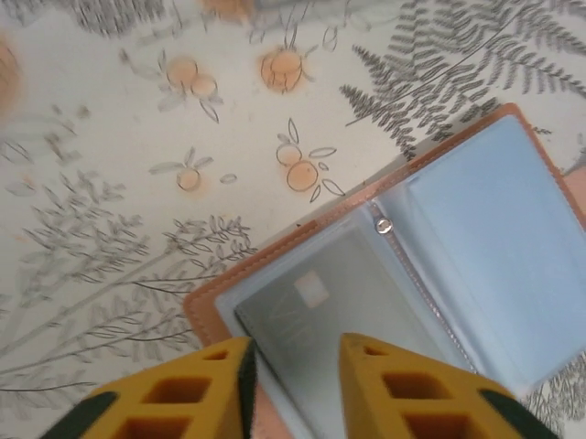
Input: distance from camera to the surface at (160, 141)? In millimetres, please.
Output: 134
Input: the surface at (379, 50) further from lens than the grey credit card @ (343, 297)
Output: Yes.
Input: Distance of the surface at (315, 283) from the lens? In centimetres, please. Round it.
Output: 13
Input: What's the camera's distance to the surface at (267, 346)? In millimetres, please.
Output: 120
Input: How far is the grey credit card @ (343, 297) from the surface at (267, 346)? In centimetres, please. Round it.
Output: 3
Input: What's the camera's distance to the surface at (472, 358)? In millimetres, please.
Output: 142
